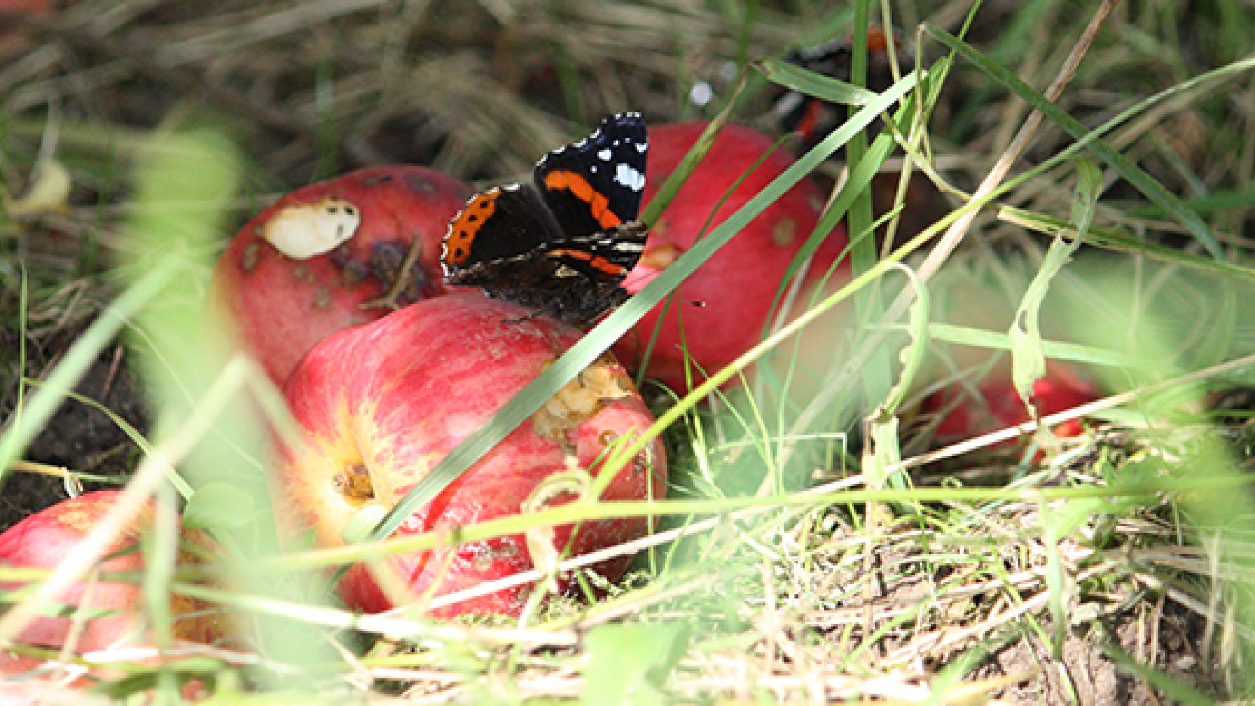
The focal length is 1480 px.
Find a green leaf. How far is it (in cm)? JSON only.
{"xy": [1042, 288], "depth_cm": 24.3}
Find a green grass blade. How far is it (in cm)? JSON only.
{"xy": [624, 321], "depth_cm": 25.5}
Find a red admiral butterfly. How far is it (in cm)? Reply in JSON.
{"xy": [559, 229], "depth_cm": 28.9}
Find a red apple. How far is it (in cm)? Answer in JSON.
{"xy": [425, 416], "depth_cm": 26.1}
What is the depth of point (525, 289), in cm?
28.6
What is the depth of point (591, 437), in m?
0.27
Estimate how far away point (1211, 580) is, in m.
0.24
